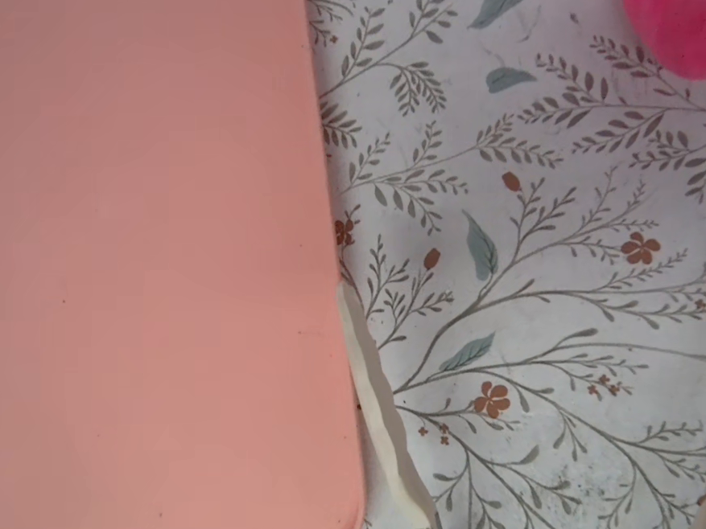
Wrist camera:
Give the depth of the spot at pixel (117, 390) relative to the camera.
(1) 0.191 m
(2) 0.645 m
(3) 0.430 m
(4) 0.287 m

4

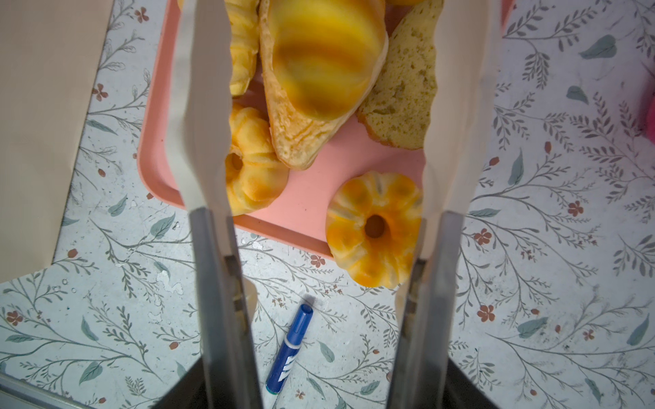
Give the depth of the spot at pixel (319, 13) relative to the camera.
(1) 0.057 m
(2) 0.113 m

2

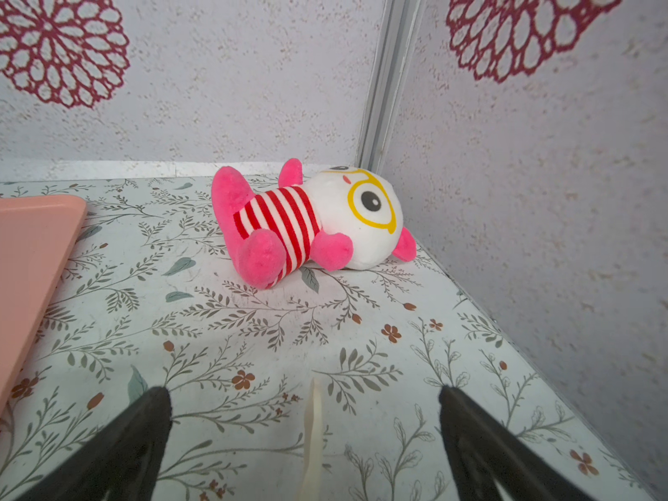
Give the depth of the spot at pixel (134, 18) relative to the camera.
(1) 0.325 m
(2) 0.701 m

1

